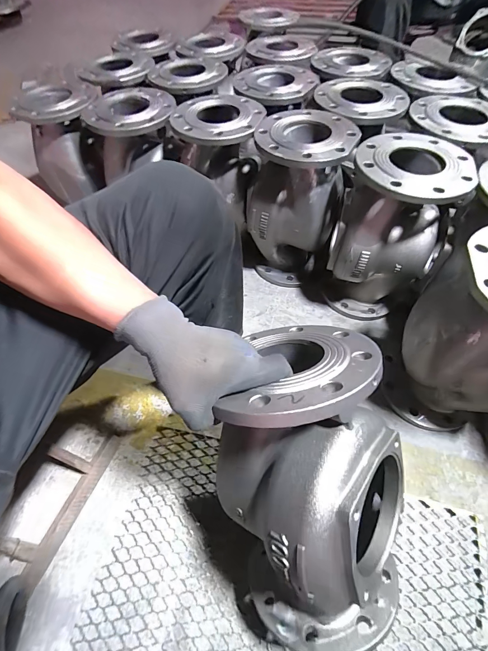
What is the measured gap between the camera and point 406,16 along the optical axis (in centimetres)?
114.8

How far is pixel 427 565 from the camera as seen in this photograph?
54.5cm

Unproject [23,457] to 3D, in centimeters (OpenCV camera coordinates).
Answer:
(-25.5, 15.1, 36.1)

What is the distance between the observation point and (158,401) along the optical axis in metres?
0.717

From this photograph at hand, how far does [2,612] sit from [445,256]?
84.8cm

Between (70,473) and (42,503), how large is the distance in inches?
2.59

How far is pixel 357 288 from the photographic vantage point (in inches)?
32.32

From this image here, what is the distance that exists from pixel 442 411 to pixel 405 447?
11.4cm

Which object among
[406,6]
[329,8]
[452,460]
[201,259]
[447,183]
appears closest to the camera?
[201,259]

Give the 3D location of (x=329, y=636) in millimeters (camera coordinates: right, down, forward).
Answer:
(107, 389, 399)

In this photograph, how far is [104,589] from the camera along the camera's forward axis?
54.1 centimetres

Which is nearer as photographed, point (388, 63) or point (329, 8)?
point (388, 63)

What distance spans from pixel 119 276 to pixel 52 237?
65 mm

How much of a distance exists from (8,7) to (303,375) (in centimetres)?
277.2

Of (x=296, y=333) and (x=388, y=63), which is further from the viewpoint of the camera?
(x=388, y=63)

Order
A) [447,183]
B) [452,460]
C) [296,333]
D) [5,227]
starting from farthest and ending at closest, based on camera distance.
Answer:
[452,460], [447,183], [296,333], [5,227]

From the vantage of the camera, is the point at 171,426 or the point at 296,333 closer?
the point at 296,333

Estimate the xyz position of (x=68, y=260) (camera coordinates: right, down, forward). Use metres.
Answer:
(-0.159, -0.059, 0.282)

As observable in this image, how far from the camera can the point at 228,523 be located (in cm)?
57.7

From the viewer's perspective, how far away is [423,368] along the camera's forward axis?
0.556 metres

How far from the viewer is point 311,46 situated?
2.964ft

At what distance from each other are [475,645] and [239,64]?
1407 millimetres

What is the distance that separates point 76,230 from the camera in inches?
12.04
